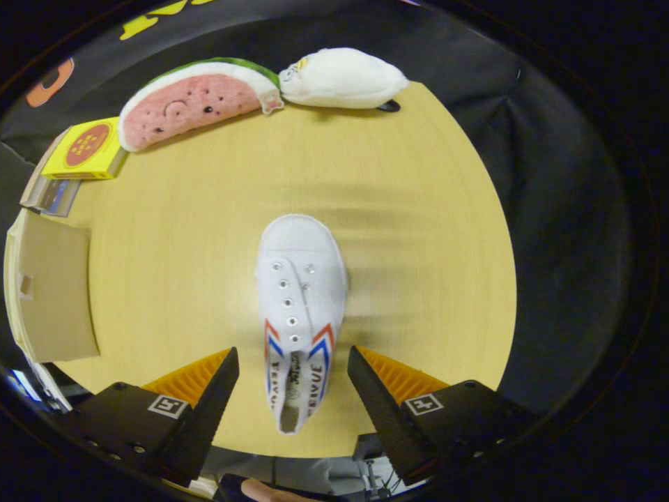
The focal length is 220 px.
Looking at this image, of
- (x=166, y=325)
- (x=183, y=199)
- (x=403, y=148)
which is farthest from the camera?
(x=403, y=148)

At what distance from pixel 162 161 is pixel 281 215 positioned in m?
0.260

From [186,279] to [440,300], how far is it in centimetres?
31.4

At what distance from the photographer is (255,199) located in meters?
0.262

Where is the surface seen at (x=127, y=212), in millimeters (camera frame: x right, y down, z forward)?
(-325, -77, 239)

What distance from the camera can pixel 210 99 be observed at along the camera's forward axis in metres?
0.214

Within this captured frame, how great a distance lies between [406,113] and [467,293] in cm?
36.7

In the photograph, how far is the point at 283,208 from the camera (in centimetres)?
26.2

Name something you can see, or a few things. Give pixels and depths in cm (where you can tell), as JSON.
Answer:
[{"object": "cardboard box", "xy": [51, 286]}, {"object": "counter", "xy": [403, 209], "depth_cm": 27.9}, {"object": "white shoe", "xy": [299, 307]}]

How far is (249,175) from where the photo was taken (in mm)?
270

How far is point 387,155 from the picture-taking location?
29.9cm

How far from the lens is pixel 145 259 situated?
8.88 inches

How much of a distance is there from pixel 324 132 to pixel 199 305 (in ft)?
1.075

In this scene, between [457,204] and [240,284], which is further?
[457,204]

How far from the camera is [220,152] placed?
0.278 m

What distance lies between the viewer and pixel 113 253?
219mm

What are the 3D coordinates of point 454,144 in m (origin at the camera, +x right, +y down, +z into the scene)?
(0.234, -0.224, 0.327)
